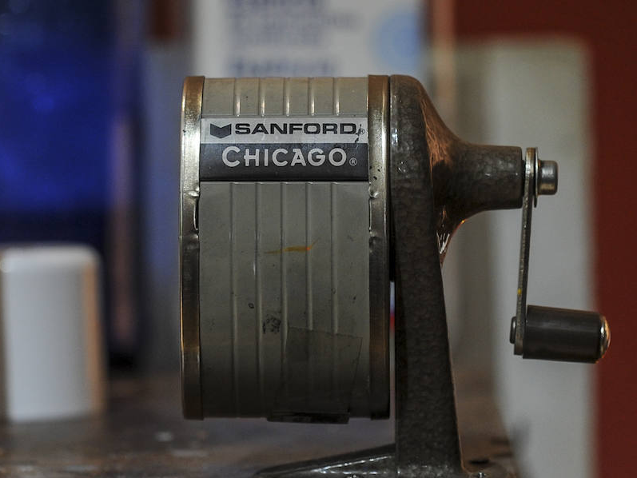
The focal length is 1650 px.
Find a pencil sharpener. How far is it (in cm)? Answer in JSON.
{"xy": [338, 267], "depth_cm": 43.1}
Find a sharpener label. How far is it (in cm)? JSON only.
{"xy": [284, 149], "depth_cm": 43.4}
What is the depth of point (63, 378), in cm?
59.3
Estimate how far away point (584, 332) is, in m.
0.443
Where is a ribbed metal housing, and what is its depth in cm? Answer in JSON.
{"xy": [283, 268], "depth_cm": 43.2}
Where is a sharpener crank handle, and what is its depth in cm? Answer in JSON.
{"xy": [545, 320], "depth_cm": 44.5}
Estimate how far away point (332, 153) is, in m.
0.433
